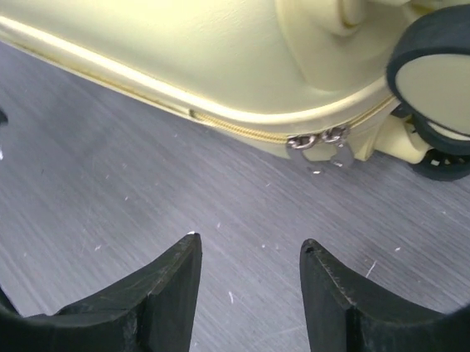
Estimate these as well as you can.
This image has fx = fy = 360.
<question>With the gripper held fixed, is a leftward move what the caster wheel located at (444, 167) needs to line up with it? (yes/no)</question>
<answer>yes</answer>
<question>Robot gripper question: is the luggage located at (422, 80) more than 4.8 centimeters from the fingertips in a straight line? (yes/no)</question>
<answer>yes</answer>
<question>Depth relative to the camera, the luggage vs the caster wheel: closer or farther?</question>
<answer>closer</answer>
